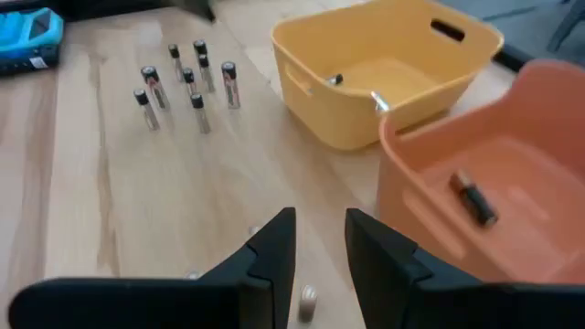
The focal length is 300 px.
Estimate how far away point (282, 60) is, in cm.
27.3
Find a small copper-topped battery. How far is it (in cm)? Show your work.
Location: (463, 186)
Opposite edges: (453, 174), (492, 223)
Size in the image = sqrt((492 - 453)^2 + (223 - 174)^2) = 63 px
Physical size ≈ 4.8 cm
Distance = focal length * physical size / size in the image = 300 * 4.8 / 63 = 22.9 cm
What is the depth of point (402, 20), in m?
0.356
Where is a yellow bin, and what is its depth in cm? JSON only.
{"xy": [409, 49], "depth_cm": 36.9}
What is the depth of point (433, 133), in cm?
24.1
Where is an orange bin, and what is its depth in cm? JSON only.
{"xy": [513, 142], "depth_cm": 28.7}
